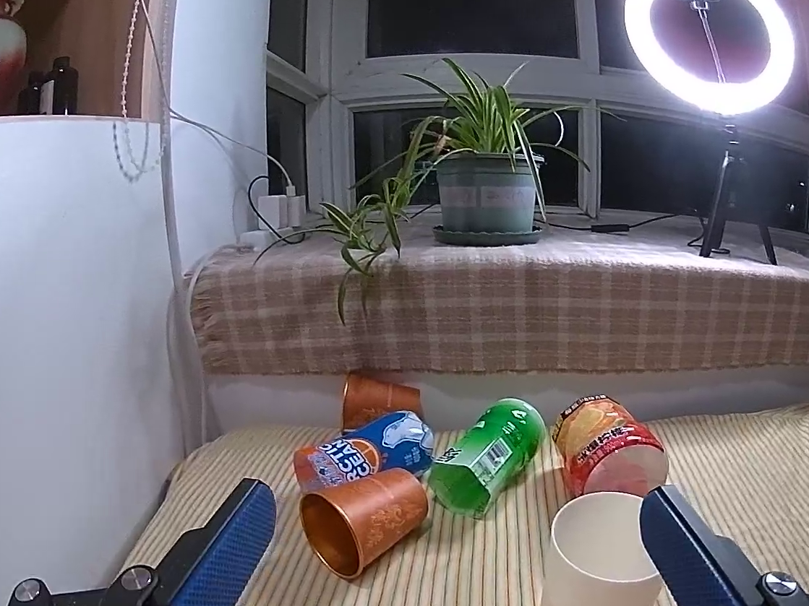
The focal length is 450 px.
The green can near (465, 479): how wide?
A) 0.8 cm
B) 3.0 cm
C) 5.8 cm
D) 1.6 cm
C) 5.8 cm
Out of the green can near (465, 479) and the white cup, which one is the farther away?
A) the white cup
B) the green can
B) the green can
